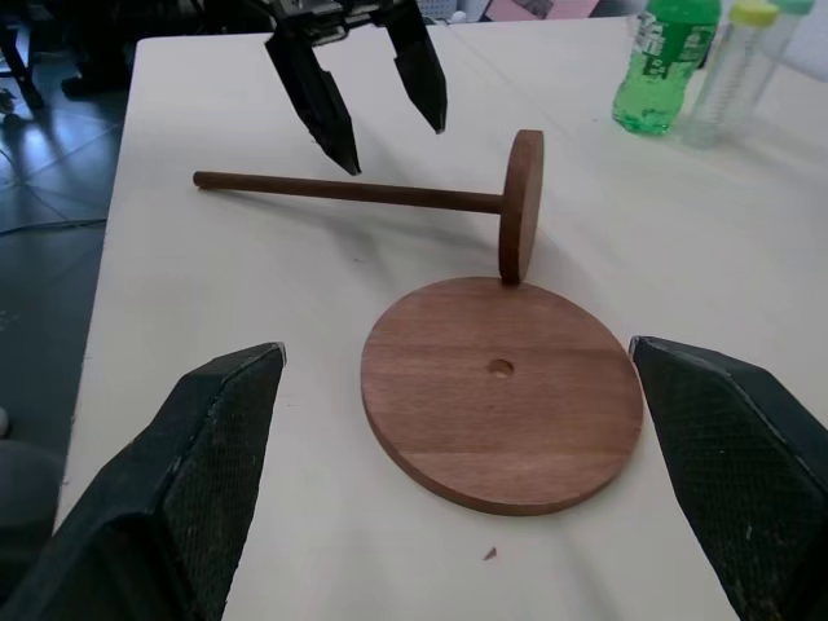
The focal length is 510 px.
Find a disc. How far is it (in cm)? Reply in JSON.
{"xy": [501, 395], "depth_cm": 24.8}
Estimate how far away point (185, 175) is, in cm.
39.0
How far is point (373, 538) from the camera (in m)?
0.204
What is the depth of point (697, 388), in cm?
7.9
